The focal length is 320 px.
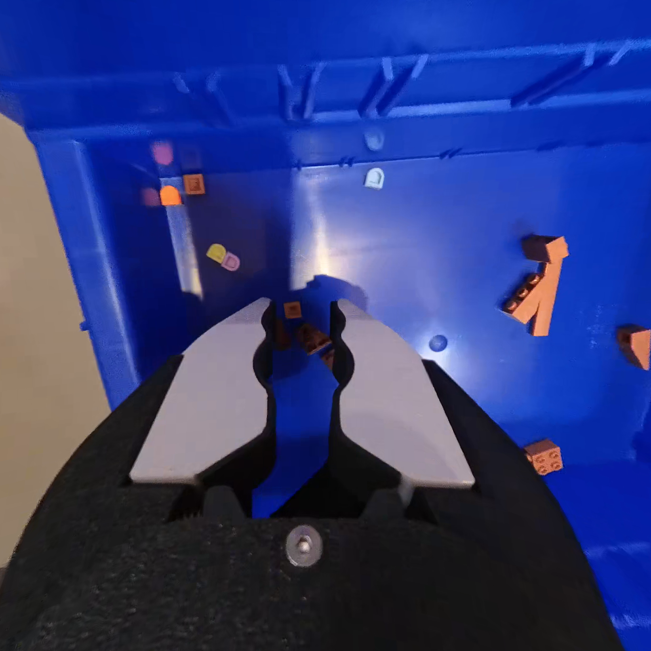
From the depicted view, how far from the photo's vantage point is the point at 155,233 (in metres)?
0.130

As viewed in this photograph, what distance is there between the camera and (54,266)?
5.71 inches

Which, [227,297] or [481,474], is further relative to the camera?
[227,297]

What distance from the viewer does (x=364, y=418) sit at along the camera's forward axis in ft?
0.252

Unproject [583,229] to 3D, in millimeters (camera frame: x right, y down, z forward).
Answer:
(129, -49, 170)

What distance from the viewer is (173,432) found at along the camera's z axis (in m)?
0.069

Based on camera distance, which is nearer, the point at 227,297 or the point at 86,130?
the point at 86,130

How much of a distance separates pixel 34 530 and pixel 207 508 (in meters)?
0.029

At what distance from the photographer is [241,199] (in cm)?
14.5

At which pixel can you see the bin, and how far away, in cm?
[335, 25], 5.8 cm

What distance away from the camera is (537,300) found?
0.170 meters

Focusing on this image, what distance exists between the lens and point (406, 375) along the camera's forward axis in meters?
0.091

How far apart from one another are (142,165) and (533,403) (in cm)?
23.5

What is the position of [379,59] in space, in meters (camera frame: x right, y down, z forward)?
(0.011, -0.058, 0.070)

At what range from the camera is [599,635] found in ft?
0.158

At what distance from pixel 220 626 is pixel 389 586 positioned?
24 millimetres

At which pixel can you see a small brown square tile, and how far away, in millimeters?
[292,309], 162 millimeters

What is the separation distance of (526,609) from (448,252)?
145mm

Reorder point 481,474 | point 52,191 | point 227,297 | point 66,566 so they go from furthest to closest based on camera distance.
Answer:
point 227,297
point 52,191
point 481,474
point 66,566
